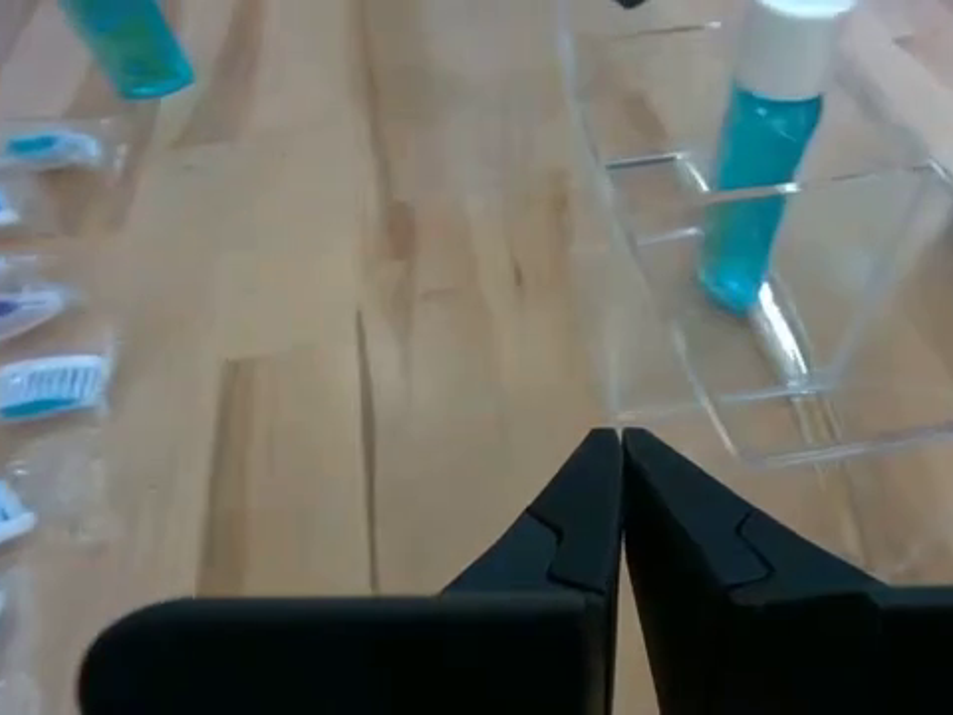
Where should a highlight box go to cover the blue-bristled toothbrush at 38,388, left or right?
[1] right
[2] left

[2]

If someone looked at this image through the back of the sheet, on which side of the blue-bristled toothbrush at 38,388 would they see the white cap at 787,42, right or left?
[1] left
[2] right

[1]

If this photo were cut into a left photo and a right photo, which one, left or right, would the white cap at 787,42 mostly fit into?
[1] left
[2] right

[2]

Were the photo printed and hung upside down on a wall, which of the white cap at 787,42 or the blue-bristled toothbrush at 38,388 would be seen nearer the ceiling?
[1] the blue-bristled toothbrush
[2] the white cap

[1]

